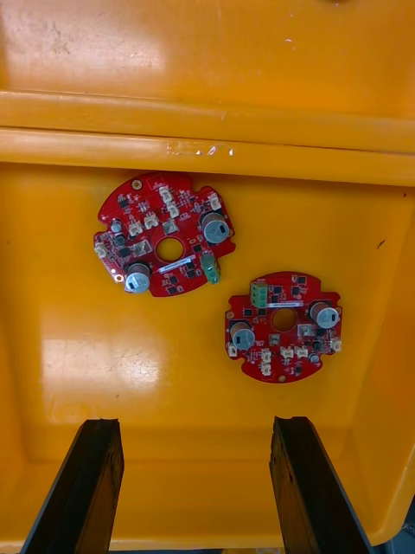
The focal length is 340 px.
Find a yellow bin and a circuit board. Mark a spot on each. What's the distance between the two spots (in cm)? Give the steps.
Yellow bin: at (311, 137), depth ~ 15.9 cm
Circuit board: at (257, 330), depth ~ 26.0 cm
Offset across the image ~ 10.9 cm
Depth offset = 26.0 - 15.9 = 10.1 cm
Total distance = sqrt(offset across the image**2 + depth offset**2) = sqrt(10.9**2 + 10.1**2) = 14.9 cm
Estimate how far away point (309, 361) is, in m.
0.27
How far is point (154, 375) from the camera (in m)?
0.28
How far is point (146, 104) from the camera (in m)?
0.15
